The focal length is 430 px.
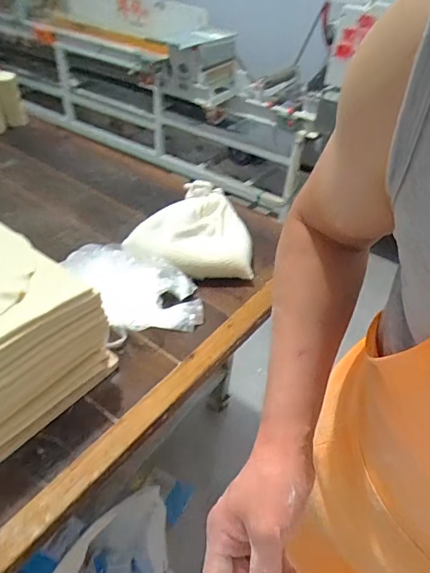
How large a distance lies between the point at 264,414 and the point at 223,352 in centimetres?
36.6

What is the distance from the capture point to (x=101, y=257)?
2.798 feet

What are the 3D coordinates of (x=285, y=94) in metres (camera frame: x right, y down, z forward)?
(0.412, -1.116, 2.502)

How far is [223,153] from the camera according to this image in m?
2.80

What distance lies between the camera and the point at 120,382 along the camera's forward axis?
68.8cm

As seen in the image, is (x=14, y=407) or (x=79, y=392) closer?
(x=14, y=407)

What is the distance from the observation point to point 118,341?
73.5cm

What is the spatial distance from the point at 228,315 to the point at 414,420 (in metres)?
0.51

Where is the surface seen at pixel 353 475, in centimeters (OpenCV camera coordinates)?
(15.4, 21.0, 47.8)

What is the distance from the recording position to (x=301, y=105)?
2163 millimetres

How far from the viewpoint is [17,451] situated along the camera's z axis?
589 mm

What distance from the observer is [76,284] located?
0.64 metres

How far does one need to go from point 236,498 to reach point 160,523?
0.60 metres

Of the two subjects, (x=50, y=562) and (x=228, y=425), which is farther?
(x=228, y=425)

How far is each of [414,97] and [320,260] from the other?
0.22 meters

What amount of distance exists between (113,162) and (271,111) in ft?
4.66

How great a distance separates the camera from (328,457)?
20.80 inches

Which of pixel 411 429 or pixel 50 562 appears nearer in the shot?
pixel 411 429

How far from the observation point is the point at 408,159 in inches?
8.96

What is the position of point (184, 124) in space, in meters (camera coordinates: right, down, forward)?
(-0.175, -0.944, 2.507)

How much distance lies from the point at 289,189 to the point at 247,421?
1.35 meters

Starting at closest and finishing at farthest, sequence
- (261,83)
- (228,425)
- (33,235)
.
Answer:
(33,235)
(228,425)
(261,83)

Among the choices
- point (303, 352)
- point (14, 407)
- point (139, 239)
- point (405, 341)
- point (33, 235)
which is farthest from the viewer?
point (33, 235)
